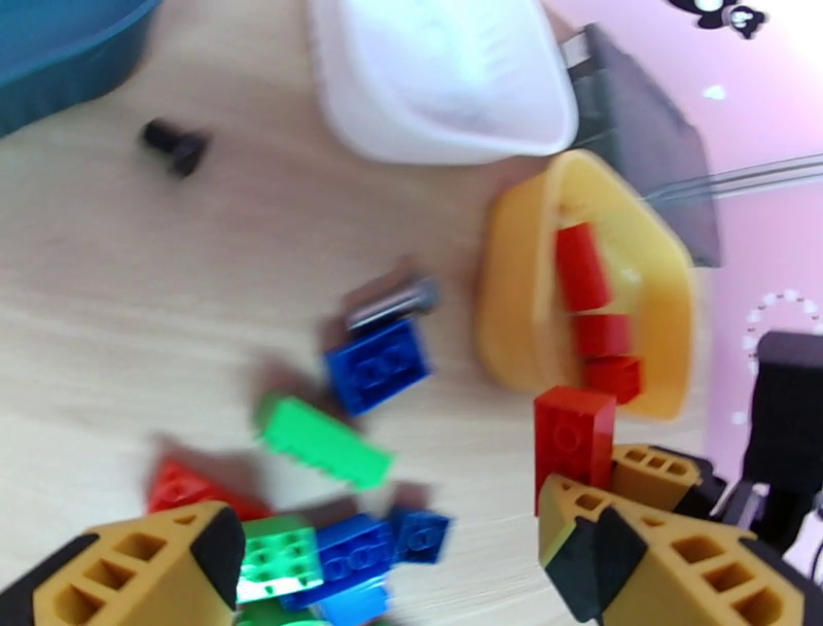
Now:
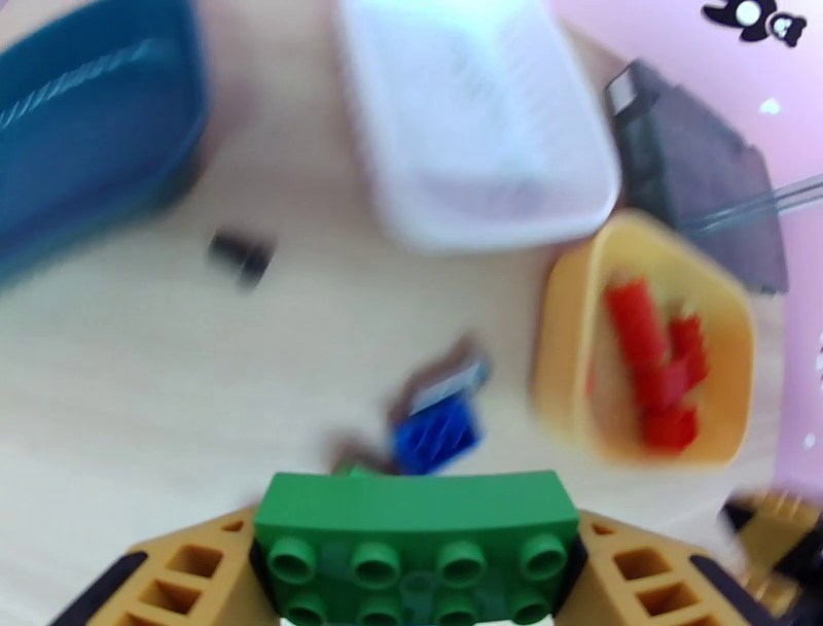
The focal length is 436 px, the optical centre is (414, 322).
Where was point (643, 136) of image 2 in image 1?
[594, 92]
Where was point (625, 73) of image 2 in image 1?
[581, 35]
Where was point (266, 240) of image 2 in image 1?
[202, 132]
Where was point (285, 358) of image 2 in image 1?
[210, 267]
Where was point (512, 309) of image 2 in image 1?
[457, 238]
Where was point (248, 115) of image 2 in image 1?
[202, 16]
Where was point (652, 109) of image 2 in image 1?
[605, 69]
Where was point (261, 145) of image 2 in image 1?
[211, 44]
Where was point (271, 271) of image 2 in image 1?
[203, 169]
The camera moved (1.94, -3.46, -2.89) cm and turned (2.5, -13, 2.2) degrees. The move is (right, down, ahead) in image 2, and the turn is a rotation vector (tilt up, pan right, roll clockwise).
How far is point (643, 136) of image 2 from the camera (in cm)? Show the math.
Match in image 1: (594, 92)
Lens distortion: too large to triangulate
Estimated depth ≈ 30.5 cm
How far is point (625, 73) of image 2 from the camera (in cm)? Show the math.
Match in image 1: (581, 35)
Lens distortion: too large to triangulate
Estimated depth ≈ 31.7 cm
